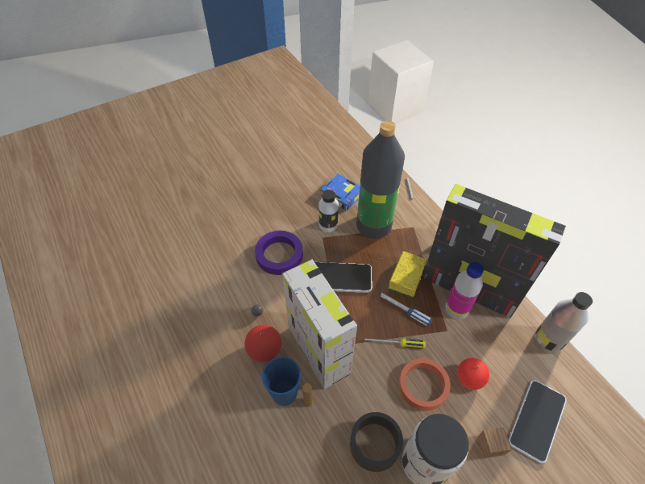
Input: So how far away from us is the cylinder at pixel <307, 394> in this picture?
Output: 883 mm
Input: I want the one farther from the camera, the spot at pixel <377, 227> or the box at pixel <493, 245>.
Output: the spot at pixel <377, 227>
Input: For this image, determine the depth of the bottle at pixel <380, 182>.
Output: 1022 mm
Input: What depth does the camera see the spot at pixel <329, 469> at?
Output: 872 mm
Input: Could you estimate how far the spot at pixel <168, 206> is from the camera?
Output: 1239 mm
Input: Guess how far the spot at pixel <426, 274> is from the lens.
Output: 1090 mm
Input: What distance separates the spot at pixel <286, 112> from the camera?
Output: 1459 mm
